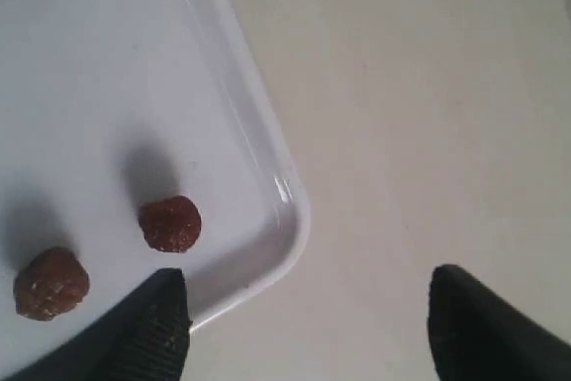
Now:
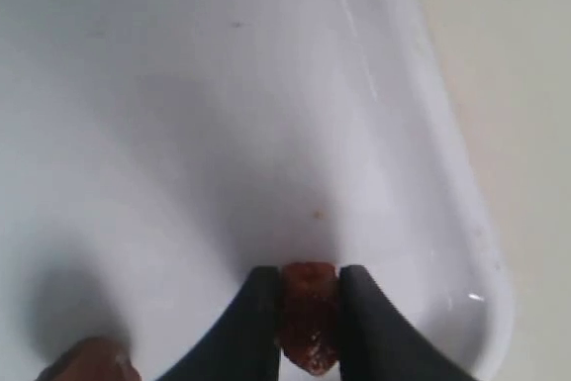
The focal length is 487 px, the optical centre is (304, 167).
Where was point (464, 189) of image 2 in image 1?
[280, 143]
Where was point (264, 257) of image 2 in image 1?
[164, 190]
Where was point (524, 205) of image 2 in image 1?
[314, 152]
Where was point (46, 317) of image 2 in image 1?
[16, 237]
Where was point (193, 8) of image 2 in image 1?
[112, 36]
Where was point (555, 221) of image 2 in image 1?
[331, 160]
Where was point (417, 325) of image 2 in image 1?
[258, 226]
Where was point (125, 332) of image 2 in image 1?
[72, 244]
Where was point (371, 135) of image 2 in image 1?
[225, 113]
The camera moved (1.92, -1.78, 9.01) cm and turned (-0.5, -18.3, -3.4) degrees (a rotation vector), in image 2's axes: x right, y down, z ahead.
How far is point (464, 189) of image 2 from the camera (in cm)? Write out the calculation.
In image 1: (280, 143)
Lens distortion: small
With the camera's turn undone = (280, 143) rotated by (0.5, 18.3, 3.4) degrees = (440, 141)
Parallax in y = 141 − 189 = -48 px
Pixels from centre = 141 − 167 = -26 px
Depth = (focal length × move down − pixels from centre × move ahead) ÷ parallax = (487 × (-1.78) − (-26) × 9.01) ÷ (-48) = (-866.86 − (-234.26)) ÷ (-48) = -632.6 ÷ (-48) = 13.2 cm
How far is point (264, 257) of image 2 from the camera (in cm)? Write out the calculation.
In image 1: (164, 190)
Lens distortion: small
With the camera's turn undone = (164, 190) rotated by (0.5, 18.3, 3.4) degrees = (322, 181)
Parallax in y = 181 − 257 = -76 px
Pixels from centre = 181 − 167 = 14 px
Depth = (focal length × move down − pixels from centre × move ahead) ÷ parallax = (487 × (-1.78) − 14 × 9.01) ÷ (-76) = (-866.86 − 126.14) ÷ (-76) = -993 ÷ (-76) = 13.1 cm
